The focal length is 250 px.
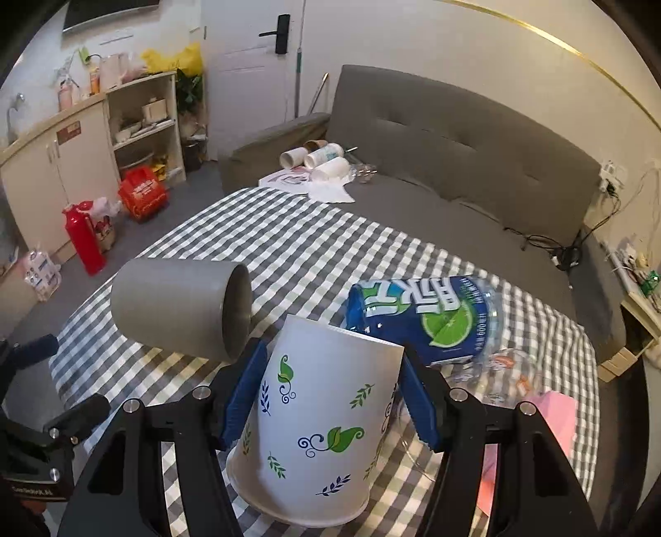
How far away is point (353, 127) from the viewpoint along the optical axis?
939 mm

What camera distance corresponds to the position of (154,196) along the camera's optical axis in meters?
1.115

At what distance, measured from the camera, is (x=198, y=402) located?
66mm

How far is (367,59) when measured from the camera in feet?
2.643

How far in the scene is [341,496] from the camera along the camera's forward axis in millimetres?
71

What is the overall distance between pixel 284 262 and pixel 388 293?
0.447ft

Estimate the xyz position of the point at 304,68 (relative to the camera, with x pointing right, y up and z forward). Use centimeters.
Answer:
(-13.3, 104.5, 95.2)

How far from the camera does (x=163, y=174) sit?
1310mm

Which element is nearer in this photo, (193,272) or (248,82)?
(193,272)

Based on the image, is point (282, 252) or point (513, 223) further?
point (513, 223)

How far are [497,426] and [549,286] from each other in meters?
0.833

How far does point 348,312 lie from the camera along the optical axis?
0.193 metres

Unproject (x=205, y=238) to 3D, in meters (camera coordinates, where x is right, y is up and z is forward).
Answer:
(-0.148, 0.045, 0.273)

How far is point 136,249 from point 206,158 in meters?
1.104

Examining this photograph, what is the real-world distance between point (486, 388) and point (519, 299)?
13.7 centimetres

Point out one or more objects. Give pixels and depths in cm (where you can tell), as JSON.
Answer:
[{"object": "checked tablecloth", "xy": [289, 244], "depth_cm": 27.9}, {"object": "pink packet", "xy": [561, 420]}, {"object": "blue plastic bottle", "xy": [422, 318], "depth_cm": 14.3}]

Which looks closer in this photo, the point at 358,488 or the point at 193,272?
the point at 358,488

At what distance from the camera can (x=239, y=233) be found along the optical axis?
286 millimetres
